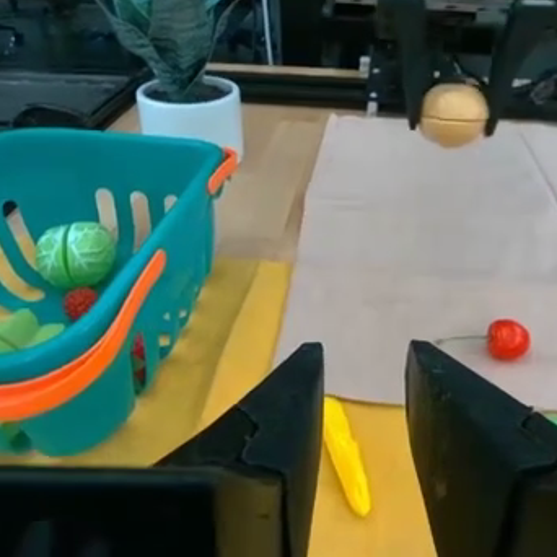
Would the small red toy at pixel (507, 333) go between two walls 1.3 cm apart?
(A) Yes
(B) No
B
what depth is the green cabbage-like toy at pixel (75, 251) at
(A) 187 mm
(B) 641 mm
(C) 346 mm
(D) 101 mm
C
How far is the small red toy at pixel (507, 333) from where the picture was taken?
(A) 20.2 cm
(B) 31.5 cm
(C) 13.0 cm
B
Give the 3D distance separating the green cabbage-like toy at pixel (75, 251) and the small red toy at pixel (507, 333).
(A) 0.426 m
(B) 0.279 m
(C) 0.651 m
B
